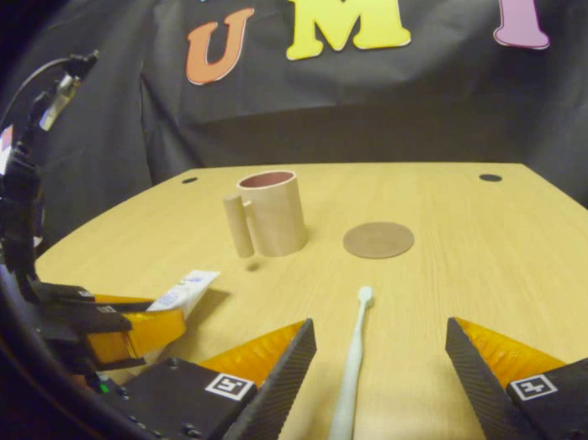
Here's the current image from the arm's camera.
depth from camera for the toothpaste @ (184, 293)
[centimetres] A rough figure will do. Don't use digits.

twenty-four centimetres

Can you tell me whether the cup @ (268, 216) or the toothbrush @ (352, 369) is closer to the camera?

the toothbrush

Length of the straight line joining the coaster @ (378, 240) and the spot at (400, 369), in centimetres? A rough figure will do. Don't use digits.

twenty-one centimetres

